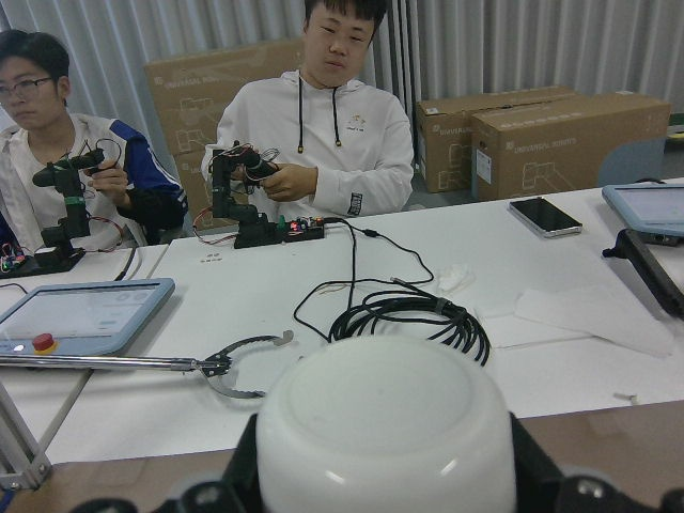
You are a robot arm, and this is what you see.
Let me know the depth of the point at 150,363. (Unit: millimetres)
709 mm.
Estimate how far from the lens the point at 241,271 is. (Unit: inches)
38.6 in.
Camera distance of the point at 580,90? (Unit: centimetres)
319.9 cm.
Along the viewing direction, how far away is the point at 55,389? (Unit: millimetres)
733 mm.
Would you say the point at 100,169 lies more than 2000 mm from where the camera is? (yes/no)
No.
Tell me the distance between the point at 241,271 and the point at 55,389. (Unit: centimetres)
37.3 cm.
